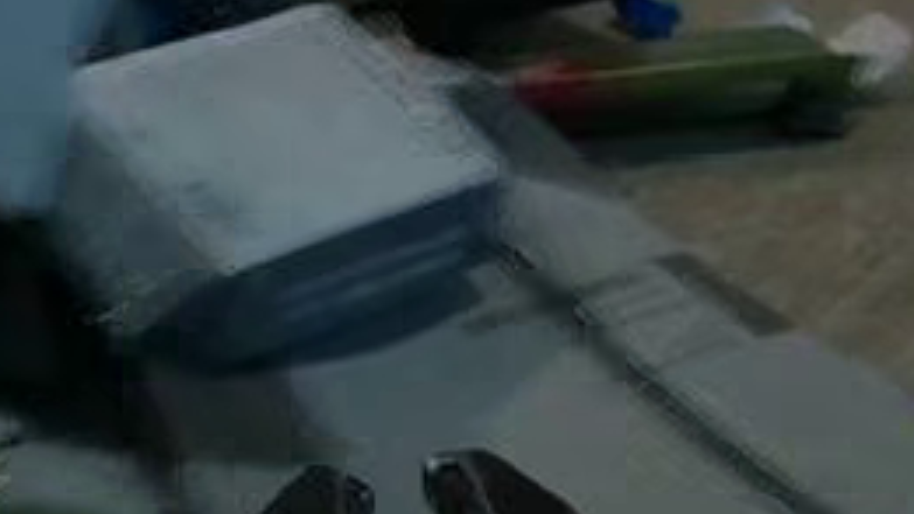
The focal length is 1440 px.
Question: Judging by the image, how wide do you think the white box is? Use cm.
Answer: Somewhere near 8.4 centimeters.

Question: Which sits in front relative to the camera, the white box or the green marker?
Answer: the white box

Question: Can you estimate how far the green marker is from the white box? Use cm.
Answer: I'd say 16.3 centimeters.

